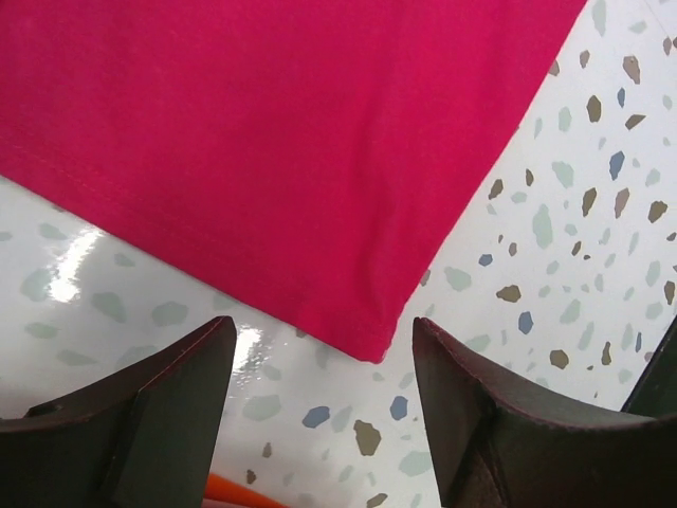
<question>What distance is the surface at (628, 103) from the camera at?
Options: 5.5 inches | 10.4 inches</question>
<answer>10.4 inches</answer>
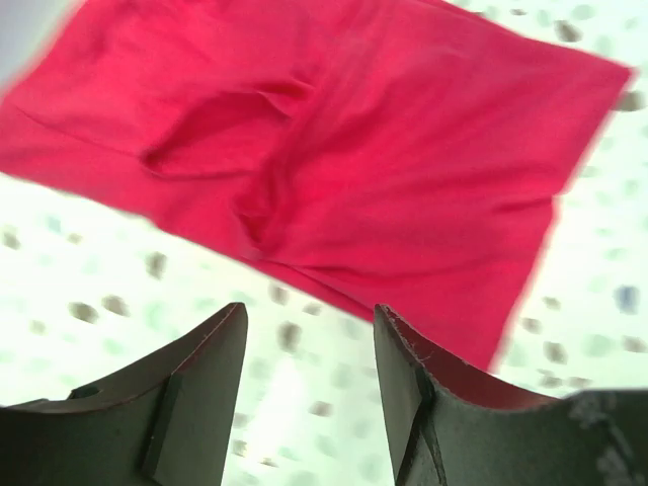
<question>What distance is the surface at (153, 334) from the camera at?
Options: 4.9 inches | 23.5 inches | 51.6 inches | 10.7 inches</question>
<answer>10.7 inches</answer>
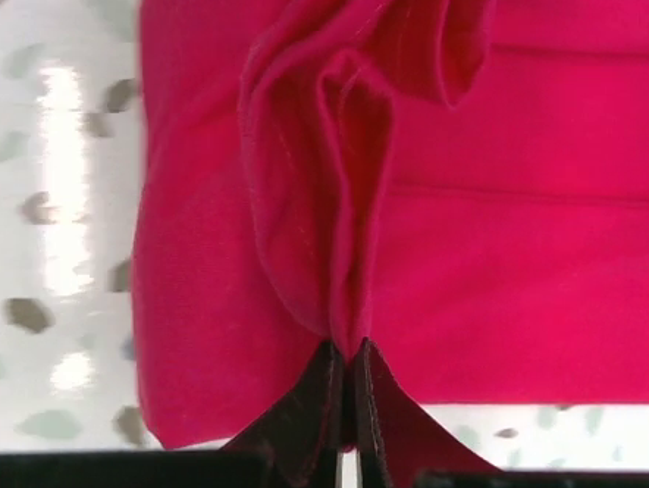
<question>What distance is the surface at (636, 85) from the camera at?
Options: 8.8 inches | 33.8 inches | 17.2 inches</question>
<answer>8.8 inches</answer>
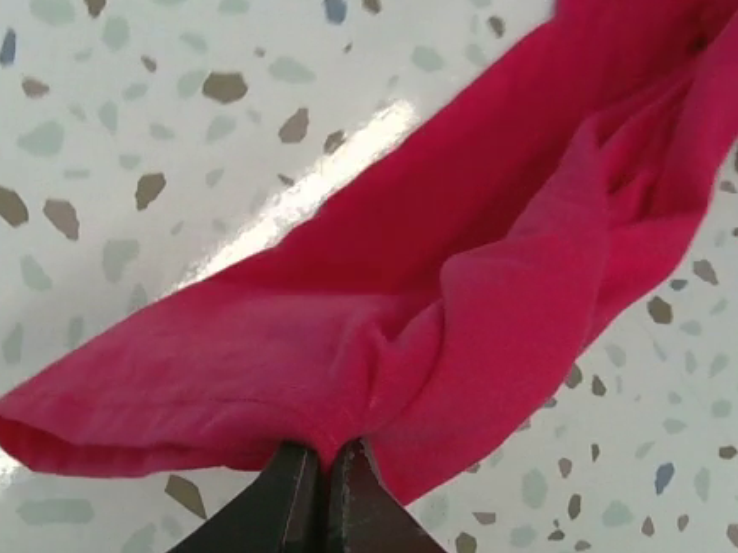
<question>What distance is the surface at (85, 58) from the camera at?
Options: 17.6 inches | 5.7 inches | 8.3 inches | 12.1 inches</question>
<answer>12.1 inches</answer>
